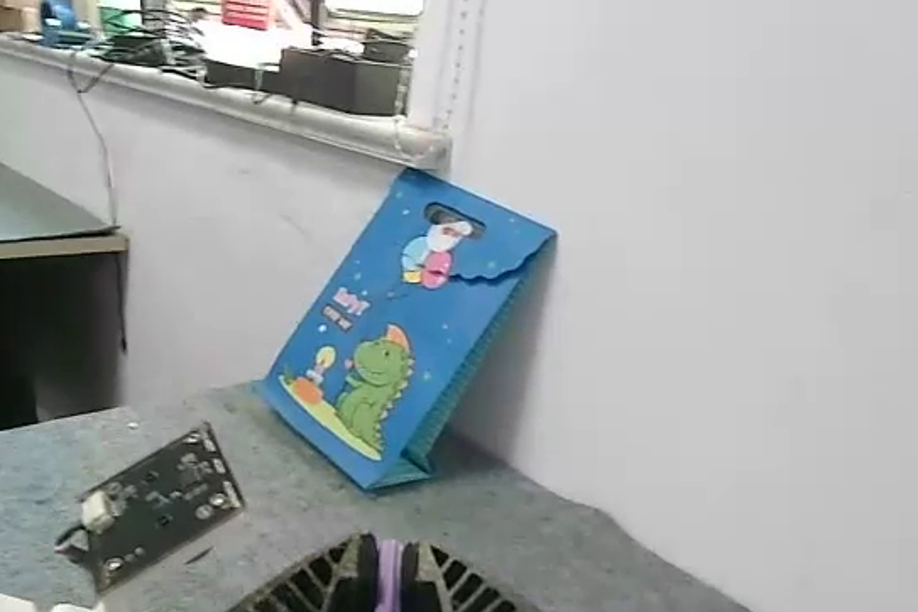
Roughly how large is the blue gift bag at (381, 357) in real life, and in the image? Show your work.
True size ≈ 29.1 cm
Edges: (330, 457), (467, 193)
Size in the image = √((467 − 330)² + (457 − 193)²) = 297 px
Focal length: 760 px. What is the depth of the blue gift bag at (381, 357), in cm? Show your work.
Depth = focal length × true size ÷ size in the image = 760 × 29.1 ÷ 297 = 74.5 cm
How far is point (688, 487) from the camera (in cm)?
59.6
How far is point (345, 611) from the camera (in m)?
0.115
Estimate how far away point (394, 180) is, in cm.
82.2
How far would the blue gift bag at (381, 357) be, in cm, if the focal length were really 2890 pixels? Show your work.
Depth = focal length × true size ÷ size in the image = 2890 × 29.1 ÷ 297 = 283.2 cm
